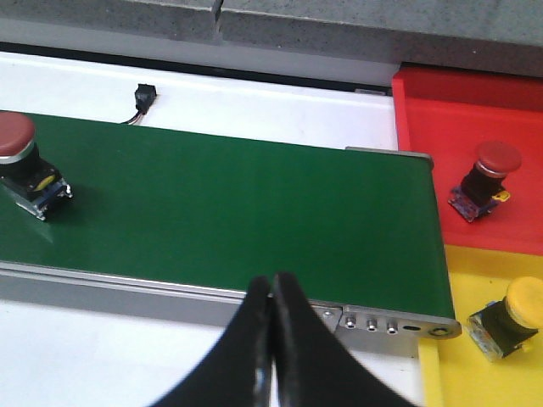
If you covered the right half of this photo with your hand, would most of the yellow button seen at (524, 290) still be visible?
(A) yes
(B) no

B

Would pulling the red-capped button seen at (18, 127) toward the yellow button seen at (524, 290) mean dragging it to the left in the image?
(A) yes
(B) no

B

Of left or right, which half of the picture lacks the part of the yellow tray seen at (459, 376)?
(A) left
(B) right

A

